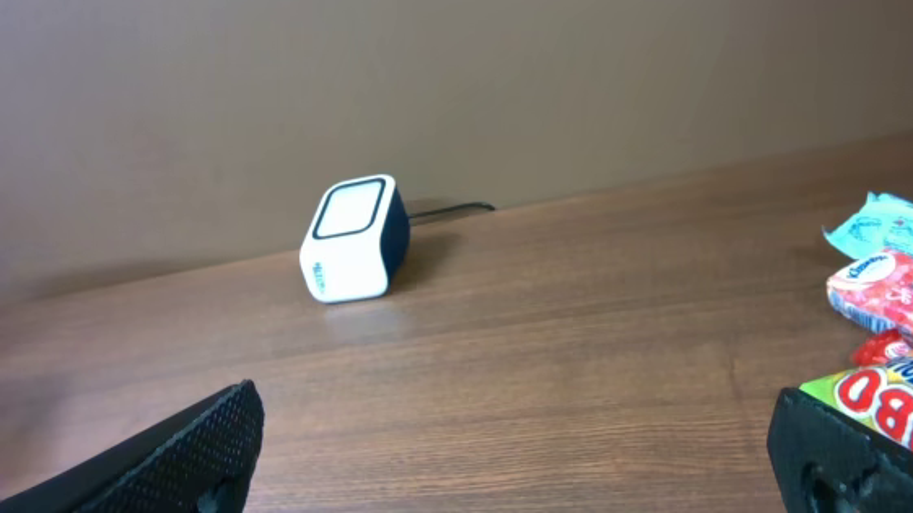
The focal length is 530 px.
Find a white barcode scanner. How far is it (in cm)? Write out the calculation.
Position in the image: (355, 241)
Edge pixels: (301, 248), (408, 230)
Size in pixels = √((408 − 301)² + (248 − 230)²) = 109 px
Real size ≈ 11.1 cm
Distance from the camera = focal length × real size / size in pixels = 530 × 11.1 / 109 = 54.0 cm
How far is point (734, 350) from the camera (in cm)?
34.9
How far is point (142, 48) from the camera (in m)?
0.59
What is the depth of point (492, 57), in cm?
57.0
